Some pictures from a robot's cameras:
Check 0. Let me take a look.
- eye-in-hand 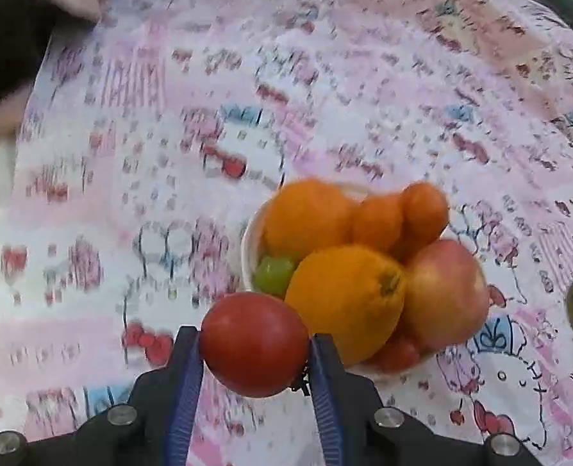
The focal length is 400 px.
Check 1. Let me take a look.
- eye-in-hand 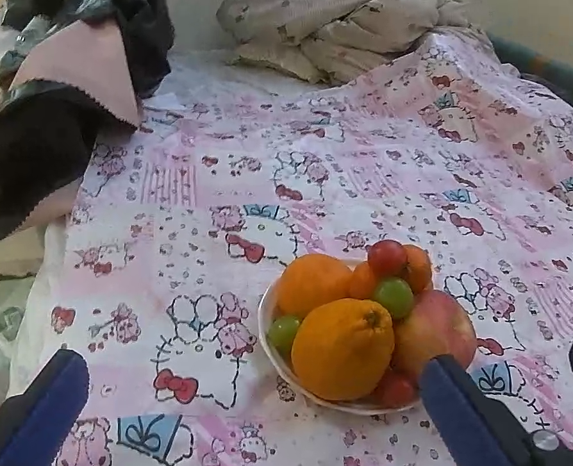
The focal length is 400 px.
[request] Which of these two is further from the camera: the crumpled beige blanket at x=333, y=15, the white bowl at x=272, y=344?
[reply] crumpled beige blanket
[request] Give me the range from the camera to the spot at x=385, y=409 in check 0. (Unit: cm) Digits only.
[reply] 8.1
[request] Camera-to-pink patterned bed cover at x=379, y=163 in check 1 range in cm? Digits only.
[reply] 68.0
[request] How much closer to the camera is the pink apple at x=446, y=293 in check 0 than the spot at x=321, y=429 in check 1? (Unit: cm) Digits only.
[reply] 4.5
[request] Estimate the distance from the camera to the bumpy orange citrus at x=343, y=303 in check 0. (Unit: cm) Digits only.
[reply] 22.9
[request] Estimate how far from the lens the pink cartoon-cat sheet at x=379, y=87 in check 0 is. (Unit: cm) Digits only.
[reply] 54.6
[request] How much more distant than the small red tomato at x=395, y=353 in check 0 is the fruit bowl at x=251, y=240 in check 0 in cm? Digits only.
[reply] 5.8
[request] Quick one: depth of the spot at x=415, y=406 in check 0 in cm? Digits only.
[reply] 28.6
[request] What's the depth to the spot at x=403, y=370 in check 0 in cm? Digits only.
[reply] 27.0
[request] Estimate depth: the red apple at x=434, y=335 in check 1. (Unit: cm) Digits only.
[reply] 28.8
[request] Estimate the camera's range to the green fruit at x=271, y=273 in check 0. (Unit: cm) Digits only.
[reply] 29.7
